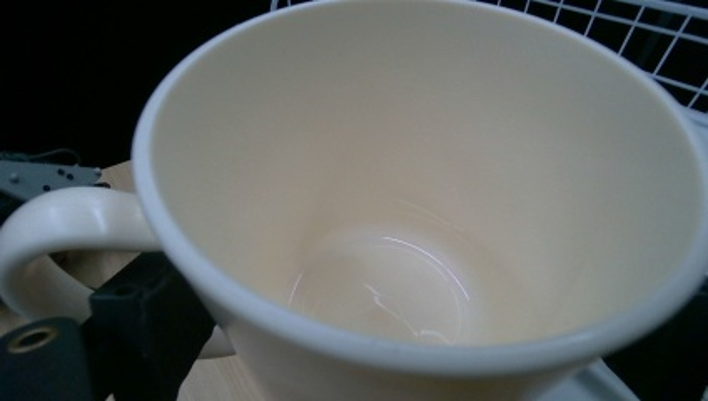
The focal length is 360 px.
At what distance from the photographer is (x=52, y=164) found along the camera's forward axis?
0.302 meters

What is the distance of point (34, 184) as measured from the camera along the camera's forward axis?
0.284 meters

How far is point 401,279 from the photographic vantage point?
0.153 meters

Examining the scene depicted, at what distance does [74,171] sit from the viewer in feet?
0.998

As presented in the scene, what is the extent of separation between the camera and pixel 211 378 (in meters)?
0.295

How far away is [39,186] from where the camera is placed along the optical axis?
286mm

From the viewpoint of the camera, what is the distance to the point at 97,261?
1.218ft
